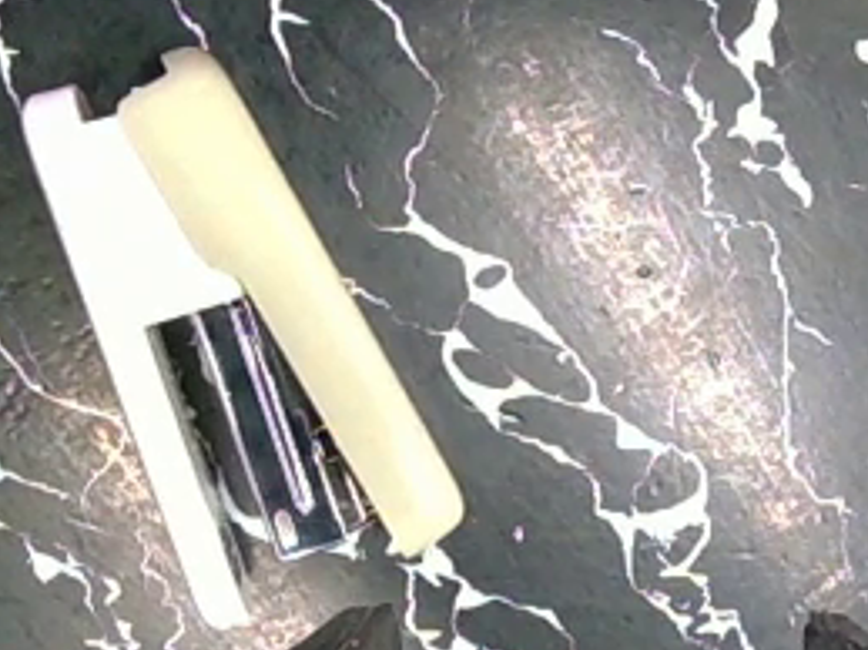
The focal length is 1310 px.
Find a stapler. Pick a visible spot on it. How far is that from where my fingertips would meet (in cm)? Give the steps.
Where the fingertips would meet: pixel (594, 638), depth ~ 14.9 cm
Stapler: pixel (276, 423), depth ~ 25.1 cm
Forward = object depth - fingertip depth = 25.1 - 14.9 = 10.2 cm
Right of the fingertips ~ -6.2 cm
Down from the fingertips ~ -2.8 cm
Distance = sqrt(forward**2 + right**2 + down**2) = sqrt(10.2**2 + (-6.2)**2 + (-2.8)**2) = 12.3 cm
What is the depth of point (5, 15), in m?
0.24
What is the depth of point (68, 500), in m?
0.27
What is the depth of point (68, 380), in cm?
26.2
